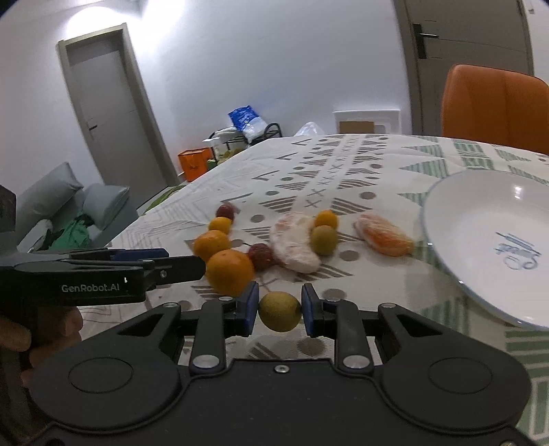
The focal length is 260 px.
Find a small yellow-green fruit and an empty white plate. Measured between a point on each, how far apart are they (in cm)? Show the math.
Small yellow-green fruit: at (280, 311), depth: about 11.6 cm
Empty white plate: at (480, 247), depth: about 17.6 cm
Offset in the image plane: about 17.9 cm
Depth offset = 17.6 - 11.6 = 6.0 cm
Total distance = sqrt(offset in the image plane^2 + depth offset^2) = sqrt(17.9^2 + 6.0^2) = 18.9 cm
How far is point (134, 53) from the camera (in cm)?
185.6
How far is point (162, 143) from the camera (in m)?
2.464
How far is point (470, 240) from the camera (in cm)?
18.6
